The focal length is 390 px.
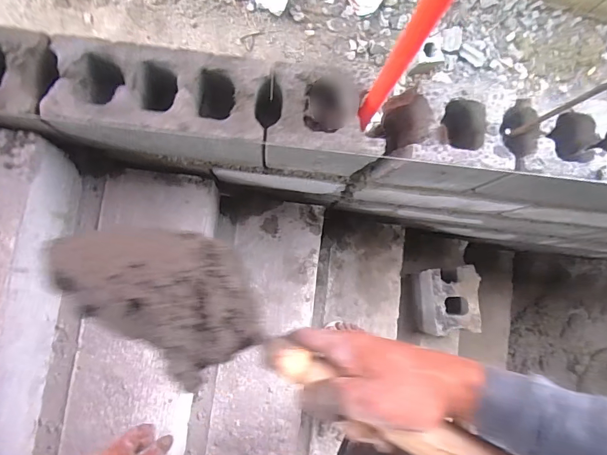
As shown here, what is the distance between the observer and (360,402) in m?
0.305

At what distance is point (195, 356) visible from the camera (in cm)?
37.7

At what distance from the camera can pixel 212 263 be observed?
1.252 ft

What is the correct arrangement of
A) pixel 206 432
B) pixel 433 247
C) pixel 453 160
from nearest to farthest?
pixel 453 160
pixel 206 432
pixel 433 247

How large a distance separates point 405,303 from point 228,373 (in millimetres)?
773

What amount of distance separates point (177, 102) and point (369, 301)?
95.1 cm

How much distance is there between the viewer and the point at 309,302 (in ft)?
3.773

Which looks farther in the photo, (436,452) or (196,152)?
(196,152)

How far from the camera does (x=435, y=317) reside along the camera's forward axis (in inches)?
54.83

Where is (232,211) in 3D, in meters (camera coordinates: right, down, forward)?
(-0.216, -0.049, 1.170)

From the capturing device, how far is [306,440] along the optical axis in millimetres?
1297

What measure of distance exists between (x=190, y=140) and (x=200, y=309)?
1.682 feet

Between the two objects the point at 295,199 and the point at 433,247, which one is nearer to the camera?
the point at 295,199

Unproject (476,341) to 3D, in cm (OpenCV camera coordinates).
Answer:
(81.9, 54.1, 192.6)

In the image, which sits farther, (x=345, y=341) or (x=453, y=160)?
(x=453, y=160)

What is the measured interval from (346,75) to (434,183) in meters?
0.322

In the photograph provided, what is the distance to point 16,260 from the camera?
0.715 meters

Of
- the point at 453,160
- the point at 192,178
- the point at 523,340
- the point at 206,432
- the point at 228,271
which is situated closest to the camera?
the point at 228,271

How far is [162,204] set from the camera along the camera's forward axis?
0.942 meters

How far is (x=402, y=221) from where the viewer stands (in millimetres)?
1411

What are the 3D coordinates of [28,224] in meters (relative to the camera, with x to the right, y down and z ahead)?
(-0.537, -0.005, 0.735)

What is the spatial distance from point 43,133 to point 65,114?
0.112 meters

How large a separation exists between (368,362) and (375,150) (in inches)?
18.81
